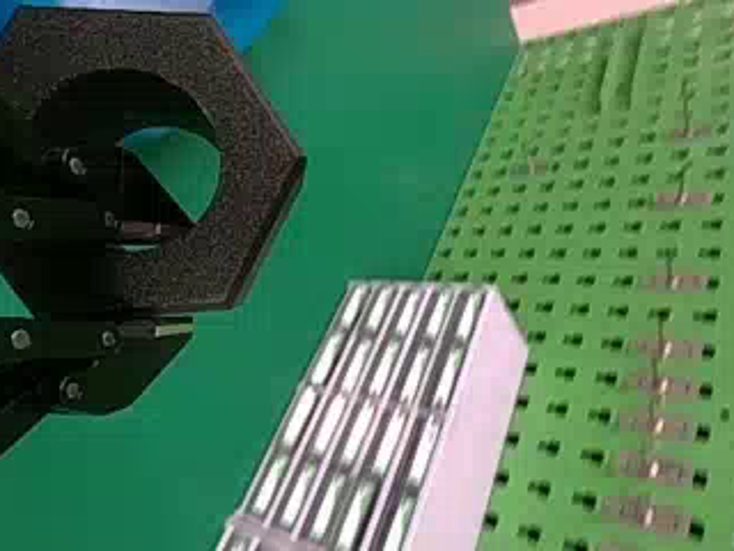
Is it the case that the spot at (301, 269) is closer to the camera than the spot at (402, 258)?
1) No
2) Yes
Answer: 2)
Is the spot at (471, 327) less than 30 centimetres away from where the picture was taken?
1) No
2) Yes
Answer: 1)
How much distance separates the camera from the spot at (703, 359)?
1) 25.4 centimetres
2) 54.7 centimetres
Answer: 2)
Estimate the distance between the camera and the spot at (310, 435).
1) 36.1 centimetres
2) 57.0 centimetres
Answer: 2)
Please tell me the depth of the spot at (602, 207) as seen from the camera.
1) 47.6 centimetres
2) 121.4 centimetres
3) 29.9 centimetres
4) 76.1 centimetres
Answer: 4)
Tell me how far into the scene the spot at (510, 258) sits, measured from the camera.
1) 78.6 centimetres
2) 11.9 centimetres
3) 42.0 centimetres
4) 22.4 centimetres
Answer: 1)
how far the spot at (602, 207) from the spot at (703, 359)
1) 13.6 centimetres
2) 29.5 centimetres
Answer: 2)
Any idea how far the spot at (310, 435) is from the spot at (471, 327)?
1) 10.2 centimetres
2) 22.1 centimetres
Answer: 2)
